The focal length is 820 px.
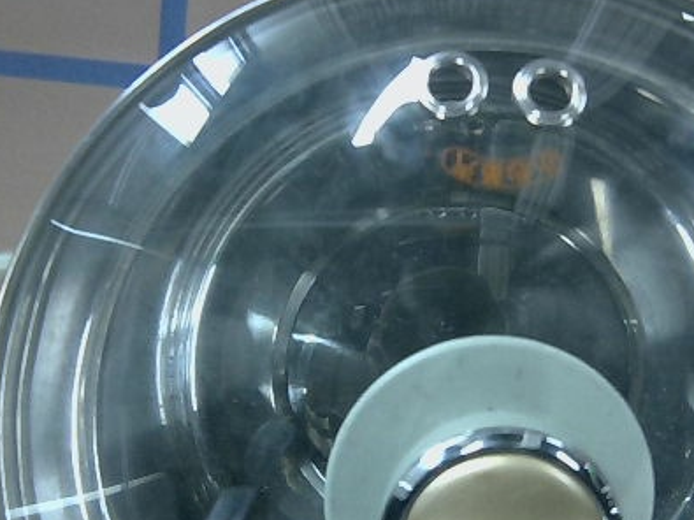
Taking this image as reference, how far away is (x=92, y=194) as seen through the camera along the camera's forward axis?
0.20 m

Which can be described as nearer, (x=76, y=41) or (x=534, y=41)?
(x=534, y=41)

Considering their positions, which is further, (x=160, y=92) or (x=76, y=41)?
(x=76, y=41)

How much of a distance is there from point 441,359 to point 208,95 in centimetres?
8.7

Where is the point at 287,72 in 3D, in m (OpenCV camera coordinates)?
(-0.014, -0.044, 0.199)

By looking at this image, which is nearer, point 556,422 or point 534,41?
point 556,422

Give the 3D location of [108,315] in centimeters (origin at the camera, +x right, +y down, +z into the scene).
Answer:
(-5.9, 1.4, 21.2)

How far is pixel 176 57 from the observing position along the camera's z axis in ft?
0.64

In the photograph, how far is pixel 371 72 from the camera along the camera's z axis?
0.656 ft

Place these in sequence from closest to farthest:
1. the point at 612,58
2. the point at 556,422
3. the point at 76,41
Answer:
the point at 556,422
the point at 612,58
the point at 76,41

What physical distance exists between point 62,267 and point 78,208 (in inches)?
0.60

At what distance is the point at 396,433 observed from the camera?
0.15m

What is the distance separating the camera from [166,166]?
0.669ft

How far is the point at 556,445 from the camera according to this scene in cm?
14.0

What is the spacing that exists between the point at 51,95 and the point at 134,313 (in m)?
0.16

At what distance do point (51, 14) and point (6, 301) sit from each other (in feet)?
0.56

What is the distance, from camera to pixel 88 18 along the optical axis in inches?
13.27

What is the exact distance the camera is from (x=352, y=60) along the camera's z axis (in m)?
0.20

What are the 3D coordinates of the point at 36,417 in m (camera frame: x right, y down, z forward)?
(-0.076, 0.039, 0.210)

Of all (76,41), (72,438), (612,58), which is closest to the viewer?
(612,58)

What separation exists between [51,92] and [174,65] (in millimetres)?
164

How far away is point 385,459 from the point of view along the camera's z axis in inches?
6.06

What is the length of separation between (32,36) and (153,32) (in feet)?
0.15
